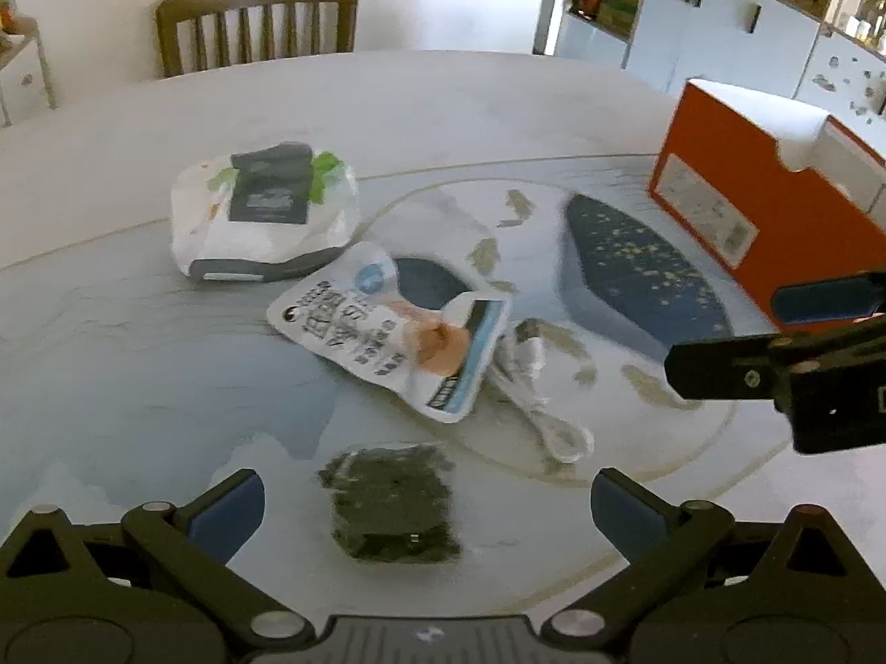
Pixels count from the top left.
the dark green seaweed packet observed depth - 169 mm
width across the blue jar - not visible
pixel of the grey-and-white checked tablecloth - no grey-and-white checked tablecloth visible
